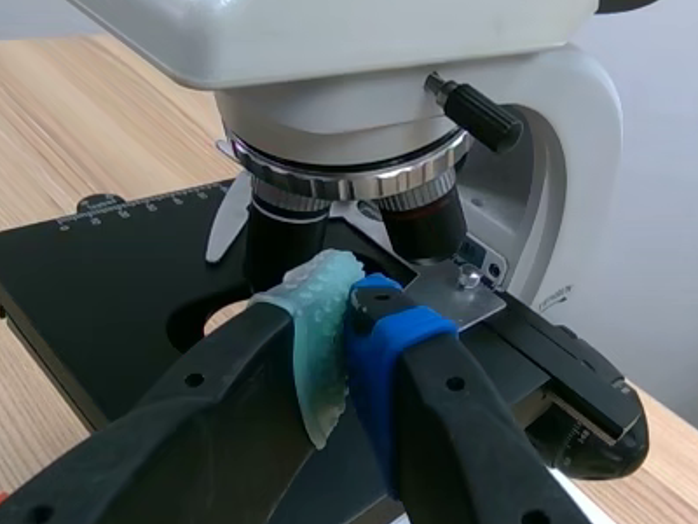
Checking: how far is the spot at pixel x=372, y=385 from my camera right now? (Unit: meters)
Maybe 0.107 meters.
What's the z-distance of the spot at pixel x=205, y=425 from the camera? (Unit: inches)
Looks like 3.4 inches.
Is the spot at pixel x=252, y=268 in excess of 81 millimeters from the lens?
yes
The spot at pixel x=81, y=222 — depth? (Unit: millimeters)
Estimated at 223 millimeters.
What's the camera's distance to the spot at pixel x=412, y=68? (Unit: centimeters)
It's 14.6 centimeters away.
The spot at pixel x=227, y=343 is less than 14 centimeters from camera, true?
yes
